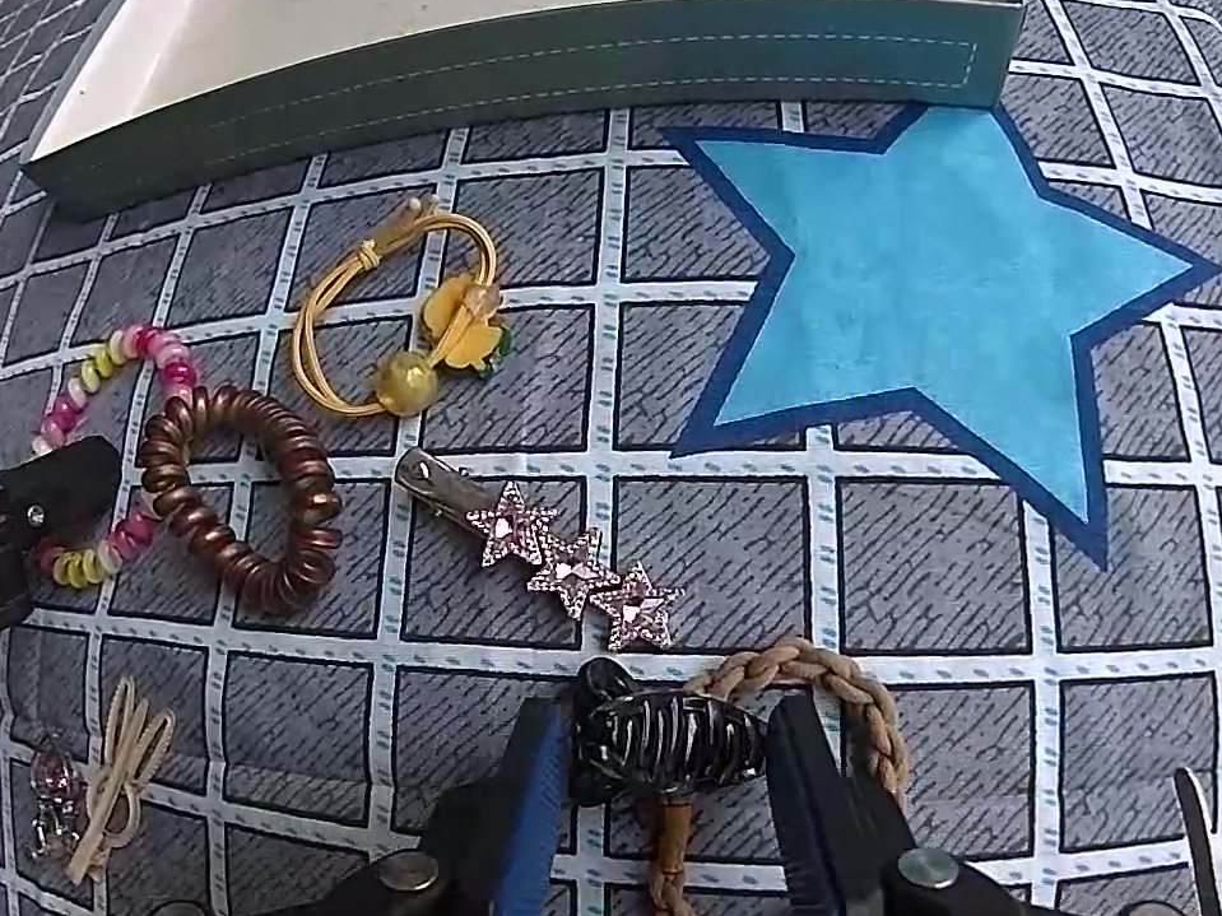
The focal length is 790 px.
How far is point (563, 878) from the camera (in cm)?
13.5
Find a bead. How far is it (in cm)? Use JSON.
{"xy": [403, 384], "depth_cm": 15.3}
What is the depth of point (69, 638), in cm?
15.9
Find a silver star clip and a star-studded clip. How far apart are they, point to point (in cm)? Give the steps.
Silver star clip: at (636, 608), depth ≈ 14.3 cm
Star-studded clip: at (572, 572), depth ≈ 14.3 cm
Difference in the image plane ≈ 1.3 cm
Depth difference = 14.3 − 14.3 = 0.0 cm
Straight-line distance = √(difference in the image plane² + depth difference²) = √(1.3² + 0.0²) = 1.3 cm
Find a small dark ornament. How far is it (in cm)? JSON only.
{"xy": [644, 745], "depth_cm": 12.5}
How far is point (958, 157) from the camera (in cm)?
16.4
